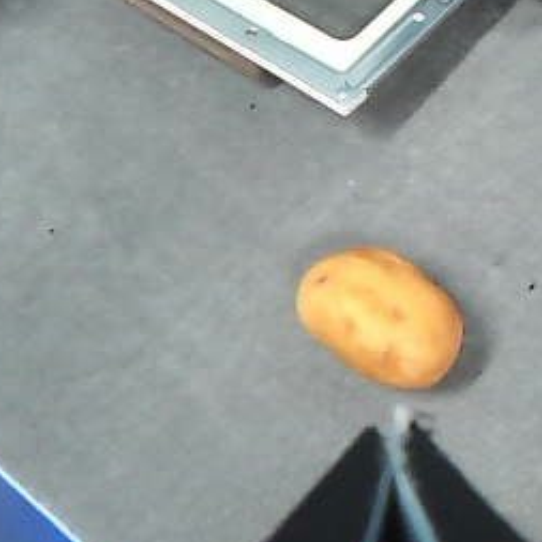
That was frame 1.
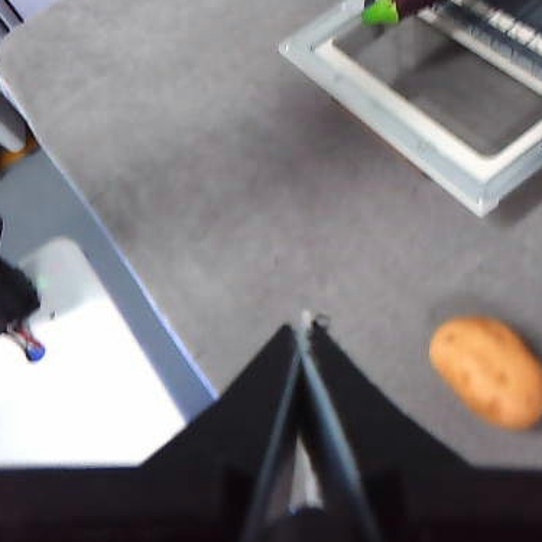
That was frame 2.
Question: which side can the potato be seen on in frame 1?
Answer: right

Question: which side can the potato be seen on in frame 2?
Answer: right

